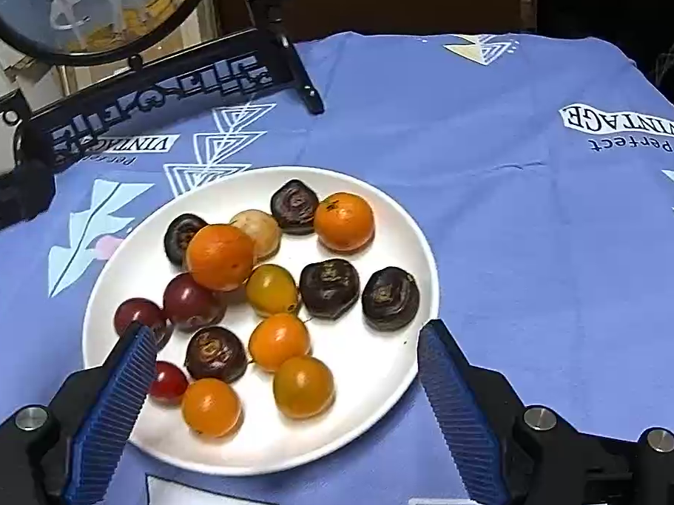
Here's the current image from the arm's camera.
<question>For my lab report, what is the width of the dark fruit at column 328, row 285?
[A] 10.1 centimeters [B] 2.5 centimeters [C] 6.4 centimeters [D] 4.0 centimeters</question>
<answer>D</answer>
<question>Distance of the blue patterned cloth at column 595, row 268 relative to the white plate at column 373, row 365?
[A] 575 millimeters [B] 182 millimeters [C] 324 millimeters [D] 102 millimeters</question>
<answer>B</answer>
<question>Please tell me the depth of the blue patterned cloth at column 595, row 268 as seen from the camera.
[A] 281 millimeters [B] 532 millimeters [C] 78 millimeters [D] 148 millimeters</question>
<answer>A</answer>
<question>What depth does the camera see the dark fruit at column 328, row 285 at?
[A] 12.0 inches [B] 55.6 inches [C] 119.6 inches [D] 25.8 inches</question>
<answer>A</answer>
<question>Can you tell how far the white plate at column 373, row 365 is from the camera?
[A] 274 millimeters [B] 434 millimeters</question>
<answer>A</answer>
